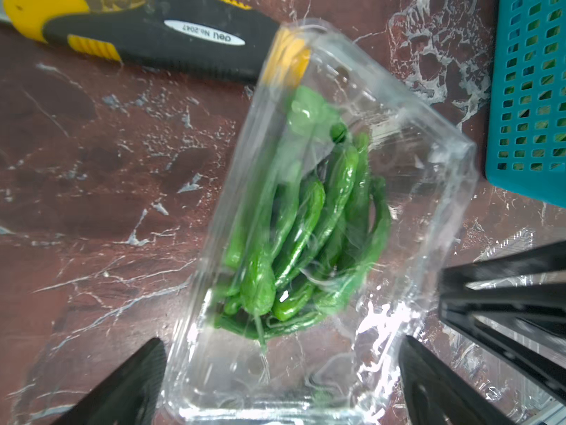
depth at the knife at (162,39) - 11 cm
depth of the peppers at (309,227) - 13 cm
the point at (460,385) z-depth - 7 cm
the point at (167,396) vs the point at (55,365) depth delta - 3 cm
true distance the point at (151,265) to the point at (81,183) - 5 cm
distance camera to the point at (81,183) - 12 cm
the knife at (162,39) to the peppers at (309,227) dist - 11 cm
